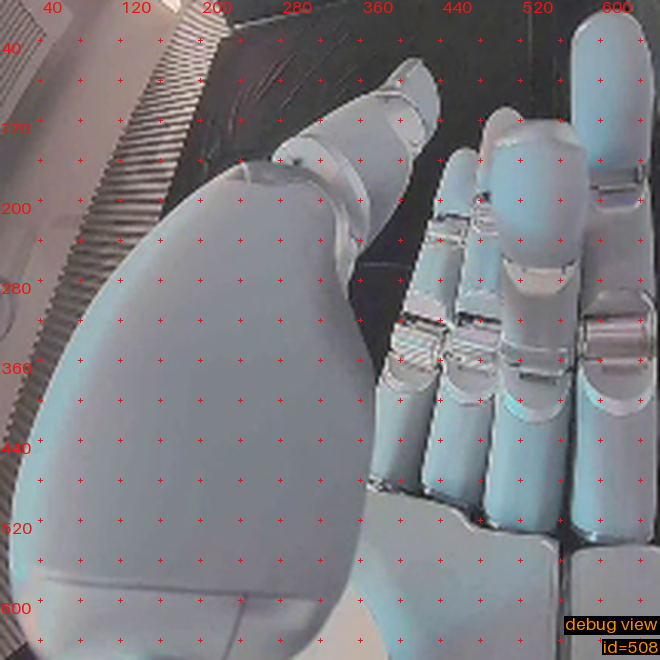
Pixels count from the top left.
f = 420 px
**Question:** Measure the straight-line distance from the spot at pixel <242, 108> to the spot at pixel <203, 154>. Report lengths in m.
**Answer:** 0.15 m

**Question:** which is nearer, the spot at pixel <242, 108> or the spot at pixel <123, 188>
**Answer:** The spot at pixel <242, 108>

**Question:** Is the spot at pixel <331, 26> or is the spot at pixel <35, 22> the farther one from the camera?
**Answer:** The spot at pixel <35, 22>

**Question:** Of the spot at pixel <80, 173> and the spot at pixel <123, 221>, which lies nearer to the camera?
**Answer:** The spot at pixel <123, 221>

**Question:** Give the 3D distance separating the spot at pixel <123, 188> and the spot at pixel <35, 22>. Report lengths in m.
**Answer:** 0.94 m

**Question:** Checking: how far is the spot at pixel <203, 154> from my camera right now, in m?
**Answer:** 1.09 m

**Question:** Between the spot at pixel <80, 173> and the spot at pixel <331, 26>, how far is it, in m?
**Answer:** 1.26 m

